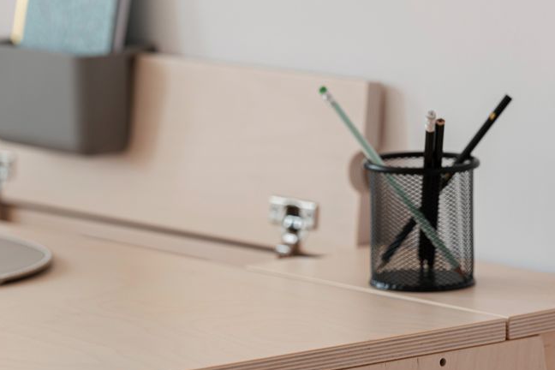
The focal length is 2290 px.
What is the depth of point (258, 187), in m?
1.997
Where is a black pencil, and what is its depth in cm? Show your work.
Pixel: (448, 176)
Opposite edges: (382, 262), (509, 96)
Apparent size = sqrt((509 - 382)**2 + (262 - 96)**2) = 209 px
Physical size ~ 15.9 cm
Distance = focal length * physical size / apparent size = 2290 * 15.9 / 209 = 174.2 cm
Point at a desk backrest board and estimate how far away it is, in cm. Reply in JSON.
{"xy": [195, 152], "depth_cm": 204.4}
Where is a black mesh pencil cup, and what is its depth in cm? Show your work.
Pixel: (420, 223)
Opposite edges: (419, 153), (424, 290)
Apparent size = sqrt((424 - 419)**2 + (290 - 153)**2) = 137 px
Physical size ~ 10.4 cm
Distance = focal length * physical size / apparent size = 2290 * 10.4 / 137 = 173.8 cm
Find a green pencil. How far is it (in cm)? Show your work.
Pixel: (392, 182)
Opposite edges: (320, 87), (462, 272)
Apparent size = sqrt((462 - 320)**2 + (272 - 87)**2) = 233 px
Physical size ~ 17.5 cm
Distance = focal length * physical size / apparent size = 2290 * 17.5 / 233 = 172.0 cm
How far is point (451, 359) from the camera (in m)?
1.637
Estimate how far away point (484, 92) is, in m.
1.859
